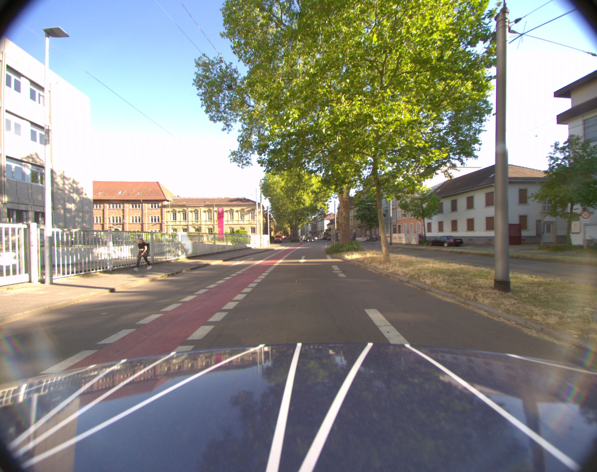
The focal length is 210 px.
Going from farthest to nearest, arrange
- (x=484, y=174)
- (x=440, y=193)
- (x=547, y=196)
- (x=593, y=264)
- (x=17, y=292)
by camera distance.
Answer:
(x=440, y=193) → (x=484, y=174) → (x=547, y=196) → (x=593, y=264) → (x=17, y=292)

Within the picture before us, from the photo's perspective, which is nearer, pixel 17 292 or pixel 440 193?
pixel 17 292

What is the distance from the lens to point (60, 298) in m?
6.16

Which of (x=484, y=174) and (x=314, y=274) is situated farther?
(x=484, y=174)

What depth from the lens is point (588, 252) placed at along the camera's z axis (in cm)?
1568

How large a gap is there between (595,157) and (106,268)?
33848 mm

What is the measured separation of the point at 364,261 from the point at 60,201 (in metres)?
36.8

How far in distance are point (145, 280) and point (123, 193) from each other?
60687 mm

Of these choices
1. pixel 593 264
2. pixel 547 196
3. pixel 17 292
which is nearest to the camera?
pixel 17 292

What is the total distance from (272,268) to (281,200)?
155 ft

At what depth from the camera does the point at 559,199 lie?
16353mm

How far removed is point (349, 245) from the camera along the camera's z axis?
17.9 metres

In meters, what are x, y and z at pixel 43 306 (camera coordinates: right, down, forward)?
(-6.69, 1.79, 5.48)

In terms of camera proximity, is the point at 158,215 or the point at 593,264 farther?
the point at 158,215

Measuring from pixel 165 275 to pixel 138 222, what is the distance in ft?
182

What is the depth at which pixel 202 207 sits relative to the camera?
54013 mm

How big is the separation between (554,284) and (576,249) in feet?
57.3

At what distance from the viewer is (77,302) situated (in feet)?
19.2

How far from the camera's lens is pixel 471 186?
30459 mm

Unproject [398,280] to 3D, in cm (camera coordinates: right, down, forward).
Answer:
(332, 142, 706)

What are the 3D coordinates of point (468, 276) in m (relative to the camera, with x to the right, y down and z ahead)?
(5.54, 1.24, 6.86)

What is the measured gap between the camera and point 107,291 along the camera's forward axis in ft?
23.0

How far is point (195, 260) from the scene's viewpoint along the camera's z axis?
15416mm
